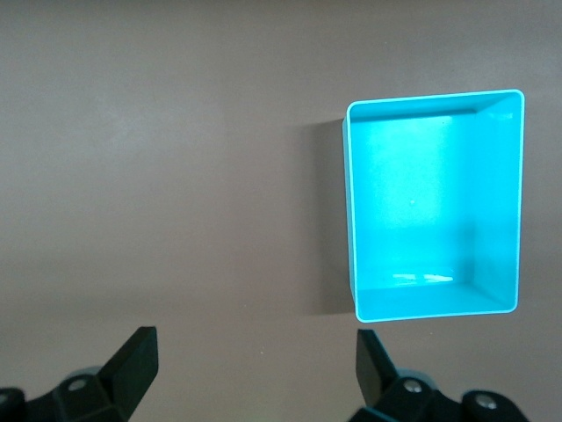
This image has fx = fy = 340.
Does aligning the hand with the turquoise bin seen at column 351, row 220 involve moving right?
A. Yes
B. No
A
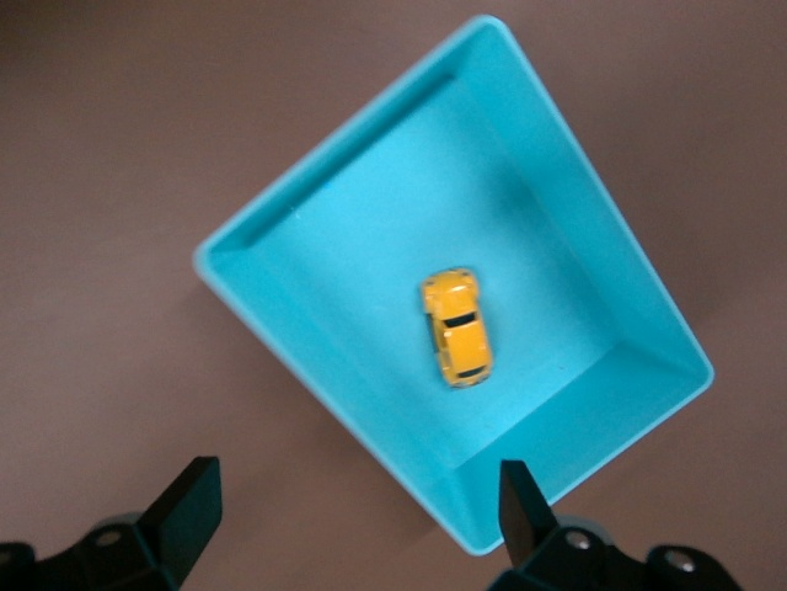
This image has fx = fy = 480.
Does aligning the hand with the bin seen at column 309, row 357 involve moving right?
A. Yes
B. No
B
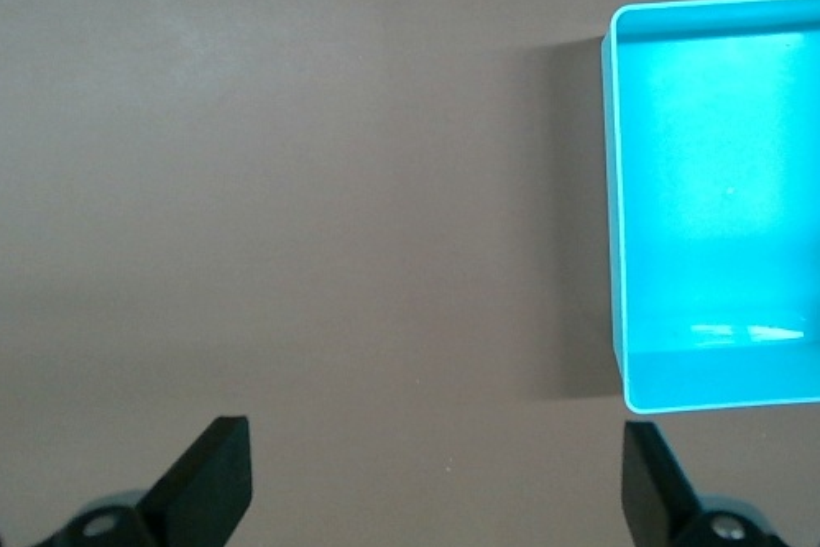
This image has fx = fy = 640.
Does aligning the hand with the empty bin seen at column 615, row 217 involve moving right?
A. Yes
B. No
A
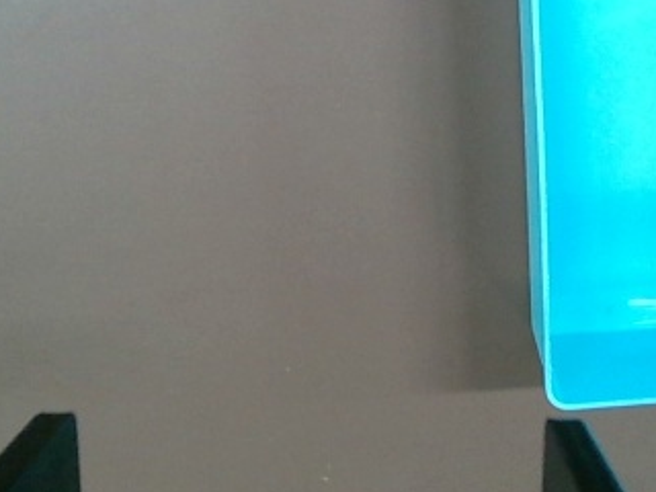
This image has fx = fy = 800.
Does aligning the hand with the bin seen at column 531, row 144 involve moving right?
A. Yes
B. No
A
